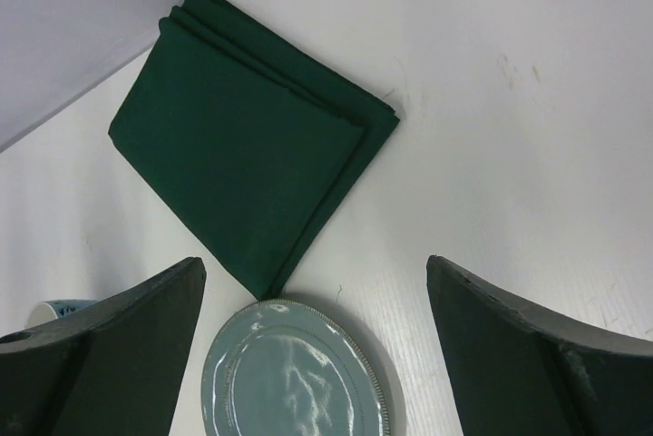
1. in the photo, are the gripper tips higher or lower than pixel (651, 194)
lower
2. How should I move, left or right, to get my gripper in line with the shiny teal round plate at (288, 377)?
left
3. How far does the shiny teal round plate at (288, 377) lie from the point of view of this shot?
402 mm
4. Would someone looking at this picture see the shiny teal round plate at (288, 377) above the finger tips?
no
